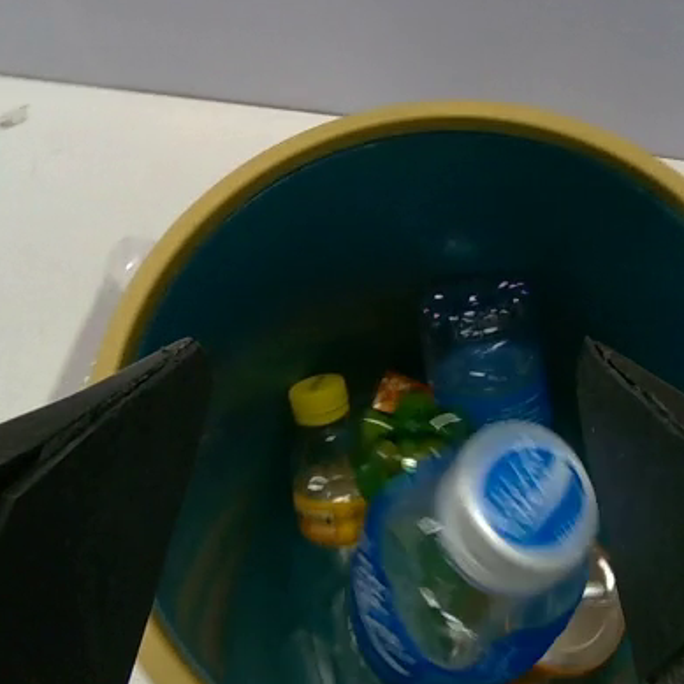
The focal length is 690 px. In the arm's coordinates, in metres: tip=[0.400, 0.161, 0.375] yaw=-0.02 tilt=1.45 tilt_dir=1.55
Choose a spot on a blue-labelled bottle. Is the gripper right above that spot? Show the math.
Blue-labelled bottle: at (484, 359)
Spot straight below the gripper: (420, 523)
Offset right in the picture ≈ 0.031 m
Offset up in the picture ≈ 0.085 m
Picture right, in the arm's axes = (cos(yaw), sin(yaw)) = (cos(-0.02), sin(-0.02)) = (1.000, -0.020)
Picture up, in the arm's axes = (-sin(yaw), cos(yaw)) = (0.020, 1.000)
Move = offset right · picture right + offset up · picture up = 0.031 · (1.000, -0.020) + 0.085 · (0.020, 1.000) = (0.033, 0.084) m
Target = tip + move = (0.400, 0.161) + (0.033, 0.084) = (0.433, 0.245) m
Distance to move = √(0.033² + 0.084²) = 0.090 m
Lined up (within 0.02 m)? 0.090 ≥ 0.02, so no
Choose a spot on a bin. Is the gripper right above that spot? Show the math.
Bin: at (298, 269)
Spot straight below the gripper: (420, 523)
Offset right in the picture ≈ -0.057 m
Offset up in the picture ≈ 0.113 m
Picture right, in the arm's axes = (cos(yaw), sin(yaw)) = (cos(-0.02), sin(-0.02)) = (1.000, -0.020)
Picture up, in the arm's axes = (-sin(yaw), cos(yaw)) = (0.020, 1.000)
Move = offset right · picture right + offset up · picture up = -0.057 · (1.000, -0.020) + 0.113 · (0.020, 1.000) = (-0.055, 0.114) m
Target = tip + move = (0.400, 0.161) + (-0.055, 0.114) = (0.345, 0.275) m
Distance to move = √((-0.055)² + 0.114²) = 0.127 m
Lined up (within 0.02 m)? 0.127 ≥ 0.02, so no
